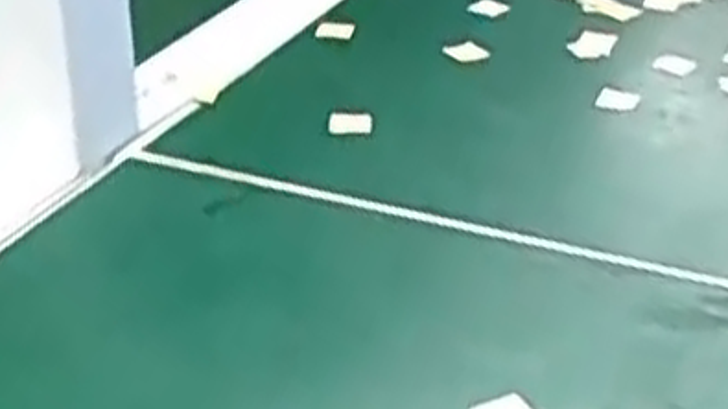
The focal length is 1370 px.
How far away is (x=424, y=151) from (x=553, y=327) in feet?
0.389

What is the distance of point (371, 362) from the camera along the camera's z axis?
0.393m

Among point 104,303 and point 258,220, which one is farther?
point 258,220

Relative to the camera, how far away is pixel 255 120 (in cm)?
53.1

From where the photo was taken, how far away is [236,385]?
15.17 inches

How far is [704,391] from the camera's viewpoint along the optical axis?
377 mm

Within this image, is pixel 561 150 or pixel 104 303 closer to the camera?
pixel 104 303

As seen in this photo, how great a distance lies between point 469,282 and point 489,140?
0.092 m

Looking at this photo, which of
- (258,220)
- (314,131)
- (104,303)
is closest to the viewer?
(104,303)

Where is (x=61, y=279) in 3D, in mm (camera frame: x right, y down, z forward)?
(-92, 23, 426)

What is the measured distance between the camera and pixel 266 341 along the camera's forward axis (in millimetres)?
403

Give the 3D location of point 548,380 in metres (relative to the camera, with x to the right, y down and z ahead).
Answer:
(0.051, 0.049, 0.382)

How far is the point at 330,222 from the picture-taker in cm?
46.2

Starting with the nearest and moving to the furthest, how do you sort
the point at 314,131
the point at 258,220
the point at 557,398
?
the point at 557,398
the point at 258,220
the point at 314,131

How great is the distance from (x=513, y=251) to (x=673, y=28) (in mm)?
217

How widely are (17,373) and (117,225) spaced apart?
8.0cm

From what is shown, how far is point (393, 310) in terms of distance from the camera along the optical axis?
0.415 m

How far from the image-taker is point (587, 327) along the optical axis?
405 mm

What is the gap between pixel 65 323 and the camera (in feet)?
1.342

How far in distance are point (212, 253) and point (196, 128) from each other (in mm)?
95

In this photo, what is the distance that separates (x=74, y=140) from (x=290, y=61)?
12.6 cm

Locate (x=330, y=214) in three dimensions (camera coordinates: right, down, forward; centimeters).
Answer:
(-1.1, 0.3, 46.4)

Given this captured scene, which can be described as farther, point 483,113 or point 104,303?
point 483,113
